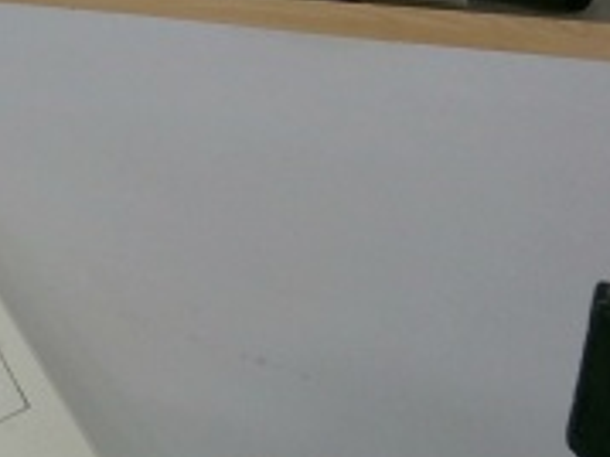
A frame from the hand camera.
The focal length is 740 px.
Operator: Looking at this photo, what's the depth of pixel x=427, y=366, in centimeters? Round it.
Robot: 23 centimeters.
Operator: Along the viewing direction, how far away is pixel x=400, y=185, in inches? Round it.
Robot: 12 inches.
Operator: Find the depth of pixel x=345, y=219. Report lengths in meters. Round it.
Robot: 0.29 meters.
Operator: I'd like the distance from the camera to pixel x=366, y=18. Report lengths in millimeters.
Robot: 483 millimeters.
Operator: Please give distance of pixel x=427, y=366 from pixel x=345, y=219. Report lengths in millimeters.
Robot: 76 millimeters.
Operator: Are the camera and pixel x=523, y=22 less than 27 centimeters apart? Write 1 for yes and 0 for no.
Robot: 0
